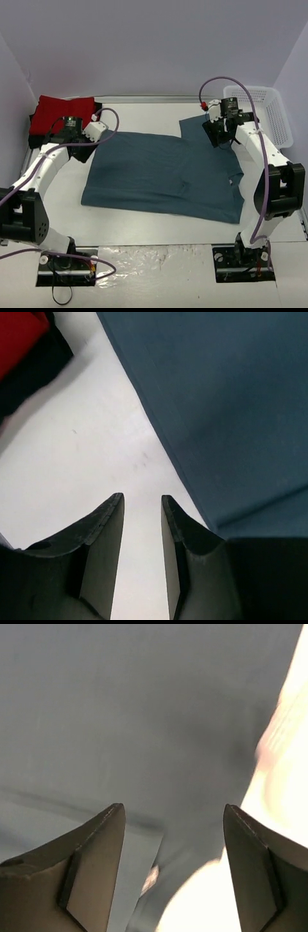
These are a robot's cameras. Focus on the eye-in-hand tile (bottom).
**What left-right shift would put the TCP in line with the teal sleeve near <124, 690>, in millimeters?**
Left 42 mm.

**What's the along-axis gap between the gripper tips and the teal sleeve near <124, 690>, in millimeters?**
128 mm.

